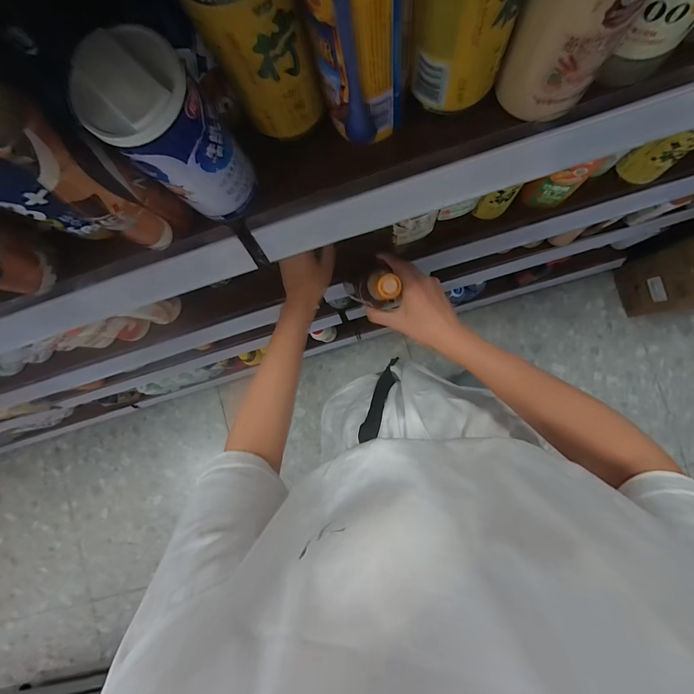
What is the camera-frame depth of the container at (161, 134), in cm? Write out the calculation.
Opposite edges: (82, 40), (248, 205)
True size across the line of sight ≈ 16.4 cm
Size in the image = √((248 − 82)² + (205 − 40)²) = 234 px
Focal length ≈ 340 px
Depth = focal length × true size ÷ size in the image = 340 × 16.4 ÷ 234 = 23.8 cm
